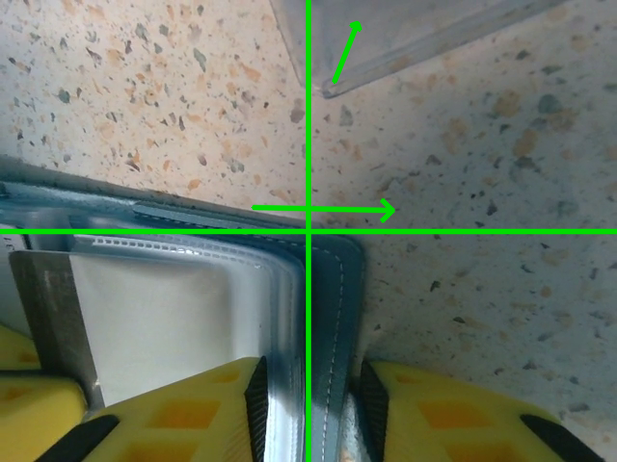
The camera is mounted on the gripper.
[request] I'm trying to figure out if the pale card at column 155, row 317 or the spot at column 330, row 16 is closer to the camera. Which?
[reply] spot at column 330, row 16
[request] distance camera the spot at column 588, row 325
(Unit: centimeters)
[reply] 6.9
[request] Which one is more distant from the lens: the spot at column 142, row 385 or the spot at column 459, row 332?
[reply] spot at column 142, row 385
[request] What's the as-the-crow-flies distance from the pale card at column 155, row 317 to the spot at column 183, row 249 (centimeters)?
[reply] 2.3
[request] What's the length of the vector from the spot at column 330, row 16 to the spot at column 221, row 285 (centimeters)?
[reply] 6.0
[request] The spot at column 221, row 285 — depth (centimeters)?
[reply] 8.9
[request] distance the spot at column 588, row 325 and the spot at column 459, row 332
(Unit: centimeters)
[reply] 2.3
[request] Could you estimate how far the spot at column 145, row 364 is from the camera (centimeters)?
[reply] 10.6
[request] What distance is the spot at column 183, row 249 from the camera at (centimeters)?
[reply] 8.9
